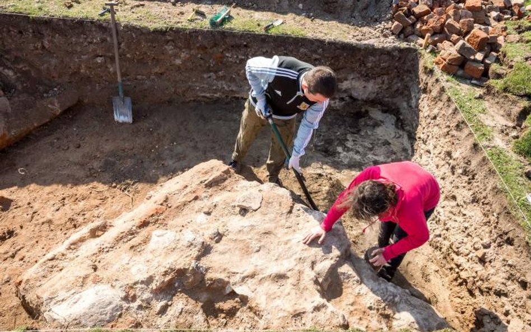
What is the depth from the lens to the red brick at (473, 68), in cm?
511.3
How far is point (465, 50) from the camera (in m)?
5.191
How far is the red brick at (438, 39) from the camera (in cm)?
562.1
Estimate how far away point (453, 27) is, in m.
5.594
